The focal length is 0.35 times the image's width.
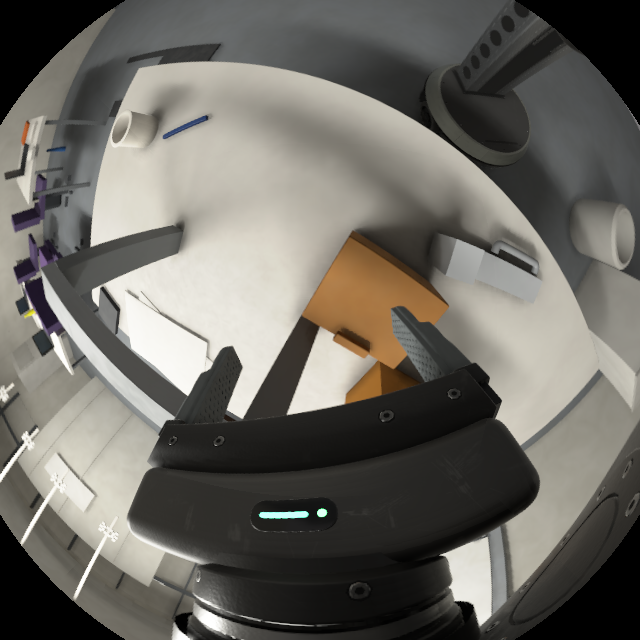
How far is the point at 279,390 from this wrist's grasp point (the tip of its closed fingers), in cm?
12.8

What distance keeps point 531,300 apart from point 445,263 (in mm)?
278

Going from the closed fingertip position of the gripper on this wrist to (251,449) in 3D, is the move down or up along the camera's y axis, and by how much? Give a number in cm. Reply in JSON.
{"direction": "down", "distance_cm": 2.3}

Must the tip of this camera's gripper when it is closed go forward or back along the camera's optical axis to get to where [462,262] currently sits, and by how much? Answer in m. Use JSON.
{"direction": "forward", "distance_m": 0.119}

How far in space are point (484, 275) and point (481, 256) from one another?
0.369 feet

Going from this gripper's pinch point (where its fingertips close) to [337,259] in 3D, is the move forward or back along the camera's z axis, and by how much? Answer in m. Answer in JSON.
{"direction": "forward", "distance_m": 0.145}

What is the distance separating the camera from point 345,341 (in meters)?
0.338

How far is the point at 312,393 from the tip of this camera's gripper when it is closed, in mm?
465

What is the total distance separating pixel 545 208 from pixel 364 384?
1472 millimetres

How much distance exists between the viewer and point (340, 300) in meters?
0.323

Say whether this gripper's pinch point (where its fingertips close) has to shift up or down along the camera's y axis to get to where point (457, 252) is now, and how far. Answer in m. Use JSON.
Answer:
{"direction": "up", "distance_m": 0.108}

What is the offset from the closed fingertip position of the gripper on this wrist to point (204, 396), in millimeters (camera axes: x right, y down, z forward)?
(-55, 26, -50)

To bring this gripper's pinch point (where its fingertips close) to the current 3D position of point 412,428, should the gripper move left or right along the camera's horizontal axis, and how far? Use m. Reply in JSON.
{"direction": "right", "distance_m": 0.028}

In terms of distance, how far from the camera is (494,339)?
0.416 meters

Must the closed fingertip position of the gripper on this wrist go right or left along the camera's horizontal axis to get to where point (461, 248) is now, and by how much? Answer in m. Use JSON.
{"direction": "right", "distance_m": 0.204}

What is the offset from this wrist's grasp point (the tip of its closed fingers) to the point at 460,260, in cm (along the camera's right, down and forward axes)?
(20.5, -9.8, 11.9)

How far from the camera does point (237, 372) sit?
14.6cm

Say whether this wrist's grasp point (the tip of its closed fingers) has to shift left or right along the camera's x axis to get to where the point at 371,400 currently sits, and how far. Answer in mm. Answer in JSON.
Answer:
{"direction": "right", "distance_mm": 20}

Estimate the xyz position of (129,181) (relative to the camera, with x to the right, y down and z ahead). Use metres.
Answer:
(-0.536, -0.390, 0.386)

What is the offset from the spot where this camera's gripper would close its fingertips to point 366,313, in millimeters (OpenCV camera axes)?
(73, -23, 173)
